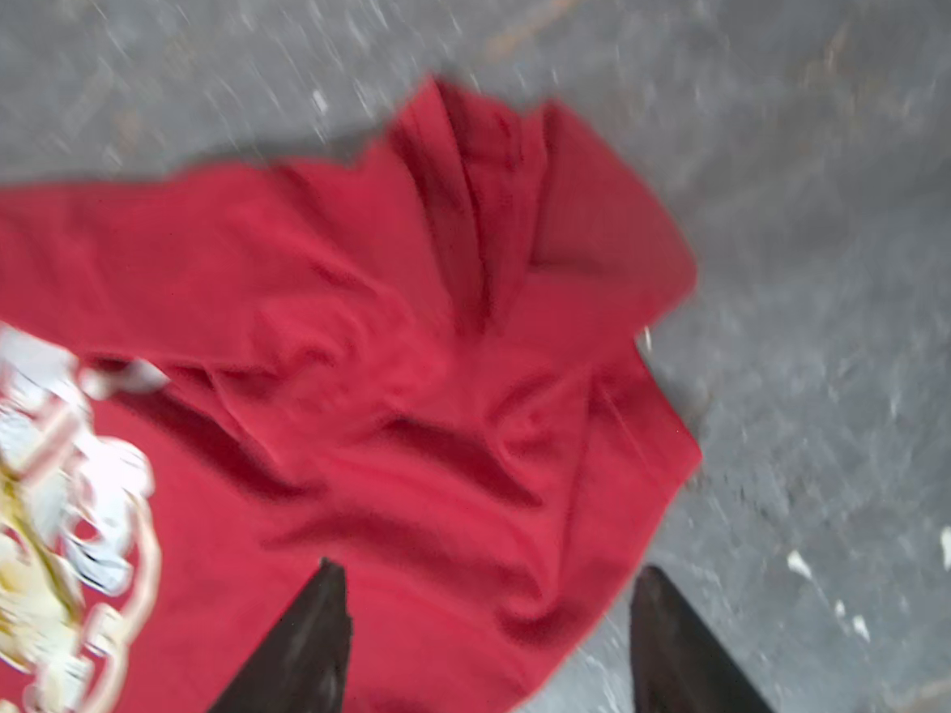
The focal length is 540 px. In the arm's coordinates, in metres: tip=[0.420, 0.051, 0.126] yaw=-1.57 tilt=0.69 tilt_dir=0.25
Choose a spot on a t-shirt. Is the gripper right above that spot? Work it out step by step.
T-shirt: pixel (95, 401)
Going straight down, the gripper lands at: (548, 487)
Gap right in the picture ≈ -0.203 m
Gap up in the picture ≈ 0.030 m
Picture right, in the arm's axes = (cos(yaw), sin(yaw)) = (cos(-1.57), sin(-1.57)) = (0.001, -1.000)
Picture up, in the arm's axes = (-sin(yaw), cos(yaw)) = (1.000, 0.001)
Move = gap right × picture right + gap up × picture up = -0.203 × (0.001, -1.000) + 0.030 × (1.000, 0.001) = (0.030, 0.203) m
Goal = tip + move = (0.420, 0.051) + (0.030, 0.203) = (0.450, 0.254) m
Distance to move = √(0.030² + 0.203²) = 0.205 m
Lined up (within 0.02 m)? 0.205 ≥ 0.02, so no
